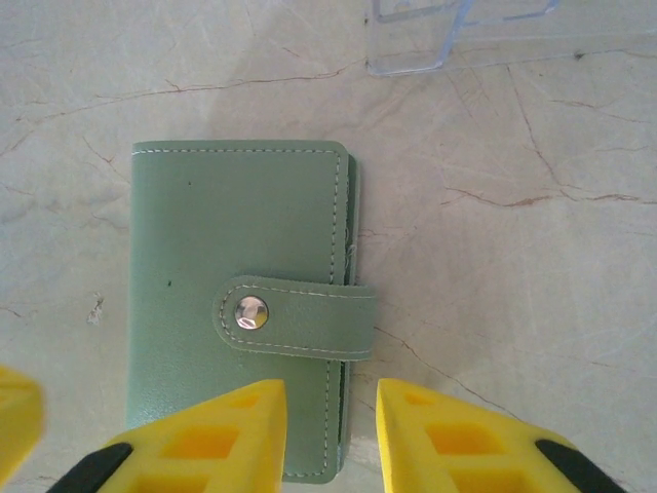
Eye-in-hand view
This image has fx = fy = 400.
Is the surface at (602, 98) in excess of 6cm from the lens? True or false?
True
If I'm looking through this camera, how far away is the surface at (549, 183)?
Around 11.9cm
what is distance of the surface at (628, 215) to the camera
Around 11.4cm
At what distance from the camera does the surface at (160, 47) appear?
Around 15.1cm
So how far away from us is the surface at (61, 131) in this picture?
Around 16.2cm
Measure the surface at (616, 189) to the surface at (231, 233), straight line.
Around 11.3cm
